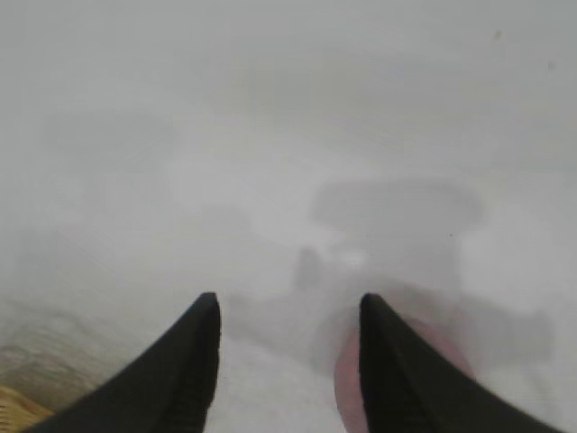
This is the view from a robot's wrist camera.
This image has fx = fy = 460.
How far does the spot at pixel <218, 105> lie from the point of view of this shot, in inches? The spot at pixel <218, 105> sits about 10.9 inches away.
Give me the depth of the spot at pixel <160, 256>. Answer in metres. Close to 0.277 metres.
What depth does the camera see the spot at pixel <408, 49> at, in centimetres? I'd estimate 25.5 centimetres.
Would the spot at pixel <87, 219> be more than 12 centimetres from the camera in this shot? yes
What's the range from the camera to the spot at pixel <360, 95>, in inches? The depth is 10.2 inches.
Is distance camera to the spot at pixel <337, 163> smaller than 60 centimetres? yes
